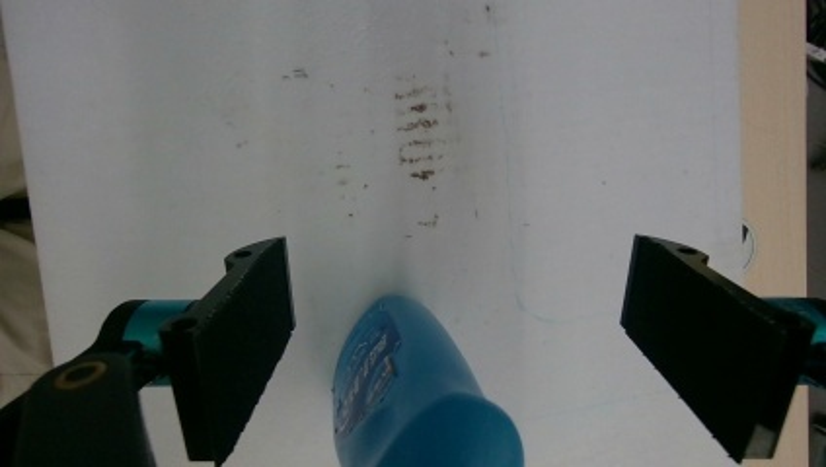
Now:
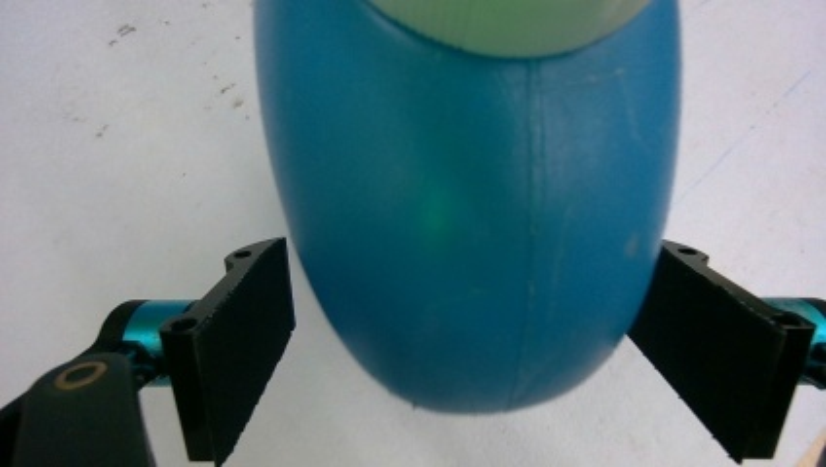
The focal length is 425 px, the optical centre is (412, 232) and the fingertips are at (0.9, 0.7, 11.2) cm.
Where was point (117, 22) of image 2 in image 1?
[298, 62]
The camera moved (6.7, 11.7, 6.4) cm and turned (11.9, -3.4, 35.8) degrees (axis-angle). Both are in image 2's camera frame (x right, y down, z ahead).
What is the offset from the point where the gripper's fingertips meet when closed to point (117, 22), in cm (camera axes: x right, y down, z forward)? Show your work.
Match in image 1: (298, 62)
Lens distortion: small
Corrected for the turn = (298, 62) rotated by (-11.9, 3.4, -35.8) degrees = (280, 238)
Disparity in y = 238 - 22 = 216 px
Pixels from centre = 238 - 232 = 6 px
Depth = (focal length * move down - pixels from centre * move ahead) / disparity = (425 * 11.7 - 6 * 6.4) / 216 = (4972.5 - 38.4) / 216 = 4934.1 / 216 = 22.8 cm
Right of the camera ~ -16.0 cm
Down from the camera ~ -11.4 cm
From the fingertips = (right, down, depth) - fingertips = (-16.0, -11.4, 22.8) - (0.9, 0.7, 11.2) = (-16.9, -12.1, 11.6) cm
If I closed now, would that point be between the fingertips? no
